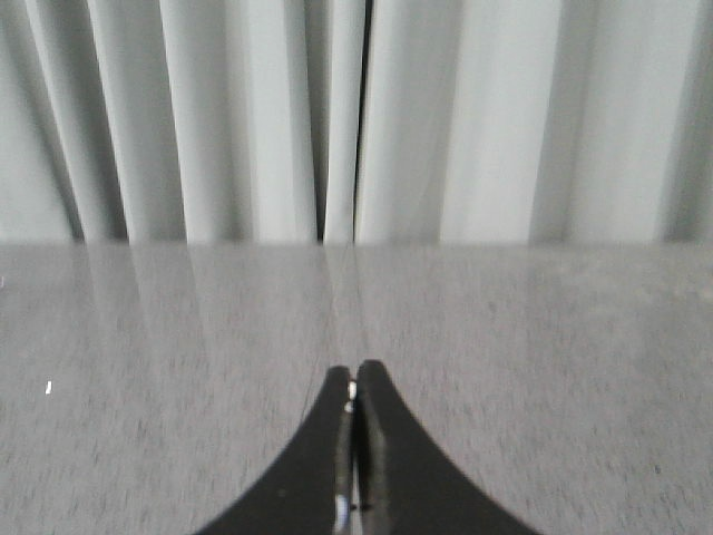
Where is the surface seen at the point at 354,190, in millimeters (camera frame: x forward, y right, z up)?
(746, 3, 88)

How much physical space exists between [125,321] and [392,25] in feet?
1.458

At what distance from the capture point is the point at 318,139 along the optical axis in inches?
28.85

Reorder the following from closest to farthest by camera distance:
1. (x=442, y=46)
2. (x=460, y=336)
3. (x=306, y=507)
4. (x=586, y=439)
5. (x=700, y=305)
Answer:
(x=306, y=507) → (x=586, y=439) → (x=460, y=336) → (x=700, y=305) → (x=442, y=46)

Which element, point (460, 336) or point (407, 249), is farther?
point (407, 249)

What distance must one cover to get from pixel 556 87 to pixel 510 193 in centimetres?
13.9

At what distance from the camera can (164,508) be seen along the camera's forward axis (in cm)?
33.3

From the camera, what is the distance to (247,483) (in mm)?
350

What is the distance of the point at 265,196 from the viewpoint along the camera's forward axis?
75.8cm

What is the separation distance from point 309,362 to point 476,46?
17.21 inches

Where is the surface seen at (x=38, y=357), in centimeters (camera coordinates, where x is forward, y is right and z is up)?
(50.4, -28.6, -9.3)

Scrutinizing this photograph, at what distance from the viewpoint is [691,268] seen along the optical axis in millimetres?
649

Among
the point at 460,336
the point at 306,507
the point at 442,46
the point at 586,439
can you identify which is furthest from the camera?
the point at 442,46

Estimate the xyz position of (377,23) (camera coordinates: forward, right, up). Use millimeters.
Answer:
(649, 28, 271)

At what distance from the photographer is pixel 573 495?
33.3 centimetres

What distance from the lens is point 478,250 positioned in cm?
72.3

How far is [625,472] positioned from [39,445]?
39.5cm

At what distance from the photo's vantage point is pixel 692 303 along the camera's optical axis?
0.564 metres

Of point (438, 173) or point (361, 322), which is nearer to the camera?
point (361, 322)

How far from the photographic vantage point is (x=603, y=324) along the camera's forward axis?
0.530 m

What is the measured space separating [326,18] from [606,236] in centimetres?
46.4

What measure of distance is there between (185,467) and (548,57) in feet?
1.891

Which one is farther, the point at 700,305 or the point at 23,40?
the point at 23,40
